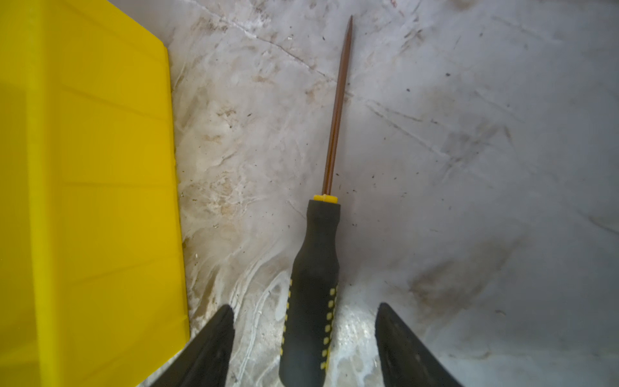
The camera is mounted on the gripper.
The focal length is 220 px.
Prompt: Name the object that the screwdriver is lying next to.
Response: The yellow bin

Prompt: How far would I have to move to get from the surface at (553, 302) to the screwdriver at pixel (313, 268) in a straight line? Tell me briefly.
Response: 4.3 inches or so.

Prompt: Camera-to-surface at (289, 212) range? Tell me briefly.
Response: Approximately 5.5 inches.

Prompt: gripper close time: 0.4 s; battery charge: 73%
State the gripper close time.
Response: The gripper close time is 0.4 s.

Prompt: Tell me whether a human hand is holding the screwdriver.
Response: No, no human hand is holding the screwdriver.

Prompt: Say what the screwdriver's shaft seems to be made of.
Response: The screwdriver's shaft seems to be made of metal.

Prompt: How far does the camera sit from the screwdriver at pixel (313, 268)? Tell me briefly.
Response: 4.3 inches from the camera.

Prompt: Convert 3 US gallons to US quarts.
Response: 3 US gallons is 12 US quarts.

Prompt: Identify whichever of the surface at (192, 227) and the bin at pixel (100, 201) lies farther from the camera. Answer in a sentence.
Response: The surface at (192, 227), it's more distant.

